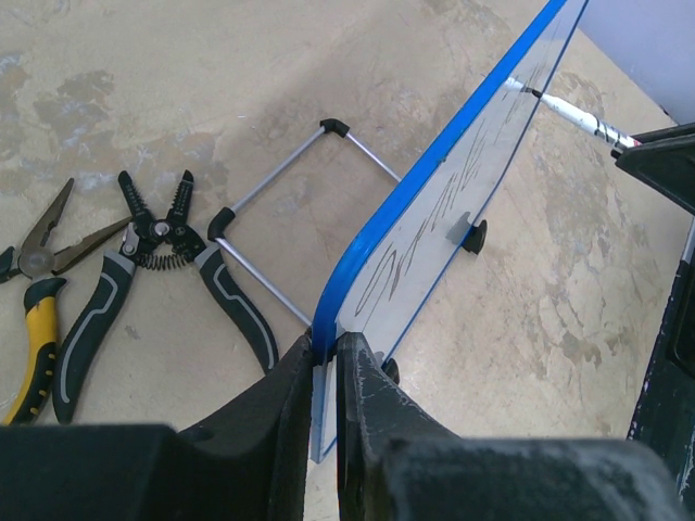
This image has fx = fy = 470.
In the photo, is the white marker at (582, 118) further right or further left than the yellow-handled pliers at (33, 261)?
Right.
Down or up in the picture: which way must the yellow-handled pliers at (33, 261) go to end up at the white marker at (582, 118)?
Up.
